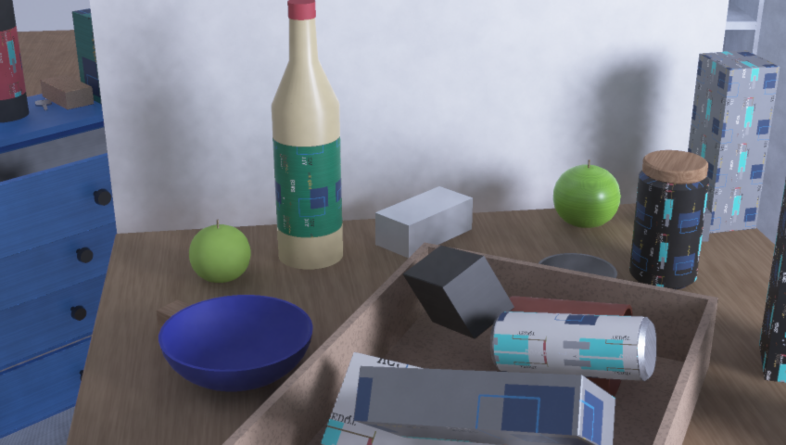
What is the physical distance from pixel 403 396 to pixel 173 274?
52.3 centimetres

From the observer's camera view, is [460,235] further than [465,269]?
Yes

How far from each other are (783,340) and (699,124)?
0.396m

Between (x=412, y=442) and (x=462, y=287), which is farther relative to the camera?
(x=462, y=287)

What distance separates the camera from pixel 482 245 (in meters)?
1.286

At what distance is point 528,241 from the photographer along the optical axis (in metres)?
1.296

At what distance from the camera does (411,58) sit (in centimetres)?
137.0

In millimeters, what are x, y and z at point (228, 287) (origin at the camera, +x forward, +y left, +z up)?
(1186, 183, -73)

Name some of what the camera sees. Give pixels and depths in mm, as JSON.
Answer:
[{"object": "can", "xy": [575, 345], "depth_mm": 890}, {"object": "block", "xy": [458, 290], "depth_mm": 951}]

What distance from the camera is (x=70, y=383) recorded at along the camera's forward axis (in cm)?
196.4

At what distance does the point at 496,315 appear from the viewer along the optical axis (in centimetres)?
96.8

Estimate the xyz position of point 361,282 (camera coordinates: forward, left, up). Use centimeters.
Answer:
(119.8, 3.5, -6.7)

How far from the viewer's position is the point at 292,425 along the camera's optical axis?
881mm

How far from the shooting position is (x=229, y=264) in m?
1.166

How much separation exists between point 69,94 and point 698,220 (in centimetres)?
117.7

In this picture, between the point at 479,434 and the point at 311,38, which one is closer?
the point at 479,434

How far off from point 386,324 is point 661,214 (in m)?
0.328

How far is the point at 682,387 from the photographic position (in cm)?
86.3
